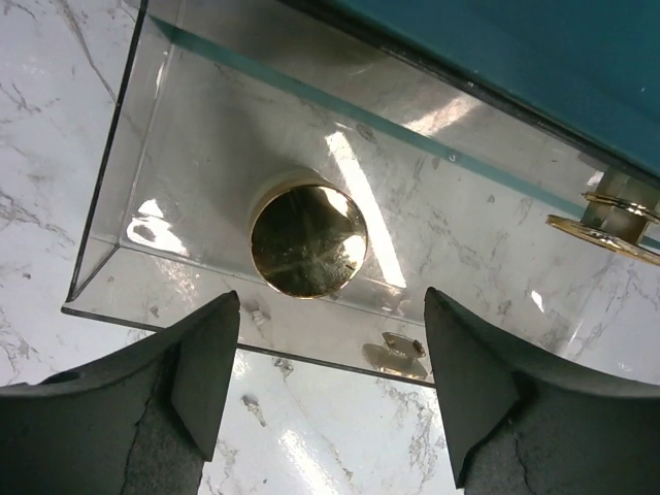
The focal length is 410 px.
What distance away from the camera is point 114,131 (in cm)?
20.1

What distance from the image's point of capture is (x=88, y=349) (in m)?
0.230

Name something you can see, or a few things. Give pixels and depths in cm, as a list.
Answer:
- round gold-rimmed pot (307,240): 18.5 cm
- gold drawer knob (608,217): 13.0 cm

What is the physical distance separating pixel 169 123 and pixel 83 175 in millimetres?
51

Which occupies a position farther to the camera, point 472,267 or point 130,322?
point 472,267

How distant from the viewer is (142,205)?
0.701 feet

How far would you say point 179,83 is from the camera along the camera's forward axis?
0.201 meters

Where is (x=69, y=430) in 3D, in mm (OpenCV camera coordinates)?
(-36, 25, 54)

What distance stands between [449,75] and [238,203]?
0.172 meters

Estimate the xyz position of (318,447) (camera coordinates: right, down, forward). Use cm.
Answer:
(-1.3, 14.3, 29.2)

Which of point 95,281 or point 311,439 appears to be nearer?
point 95,281

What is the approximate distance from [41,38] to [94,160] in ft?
0.184

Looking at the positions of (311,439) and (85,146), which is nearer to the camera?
(85,146)

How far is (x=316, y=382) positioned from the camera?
27.4 centimetres

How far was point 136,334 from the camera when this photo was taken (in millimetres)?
234

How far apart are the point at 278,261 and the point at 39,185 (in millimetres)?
128

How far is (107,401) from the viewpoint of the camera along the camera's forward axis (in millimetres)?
63

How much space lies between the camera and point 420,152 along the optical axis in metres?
0.241
